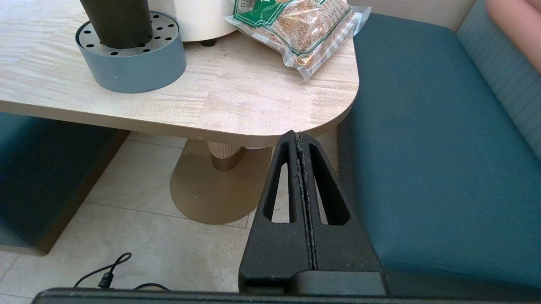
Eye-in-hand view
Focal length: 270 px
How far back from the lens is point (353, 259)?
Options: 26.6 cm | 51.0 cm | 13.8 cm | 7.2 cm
7.2 cm
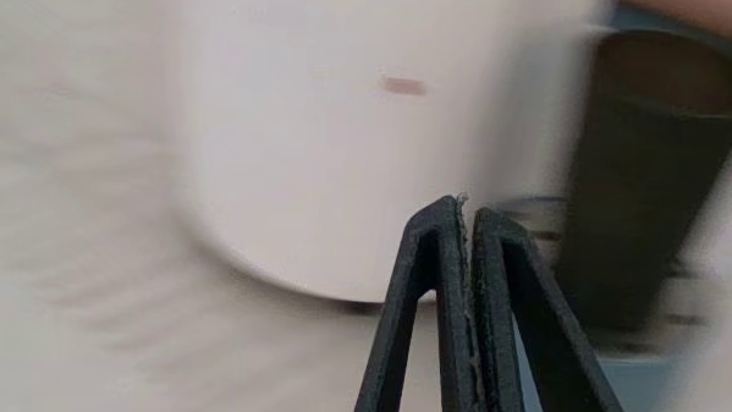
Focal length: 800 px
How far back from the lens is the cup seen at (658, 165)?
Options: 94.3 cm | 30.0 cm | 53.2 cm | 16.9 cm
30.0 cm
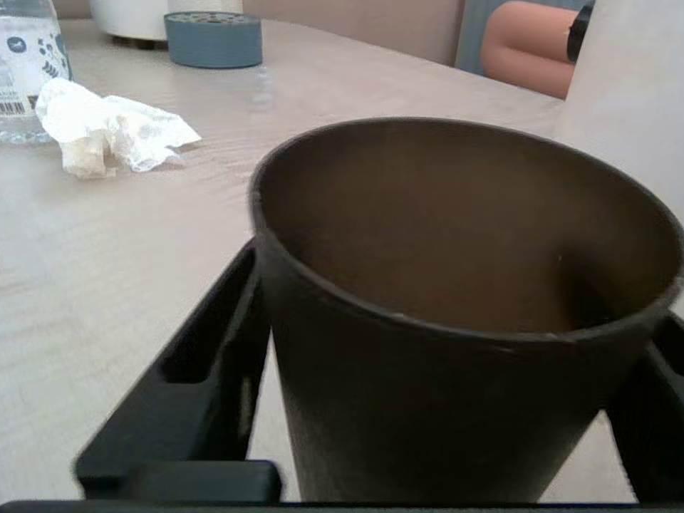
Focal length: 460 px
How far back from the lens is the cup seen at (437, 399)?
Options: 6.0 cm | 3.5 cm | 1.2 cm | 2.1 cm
6.0 cm
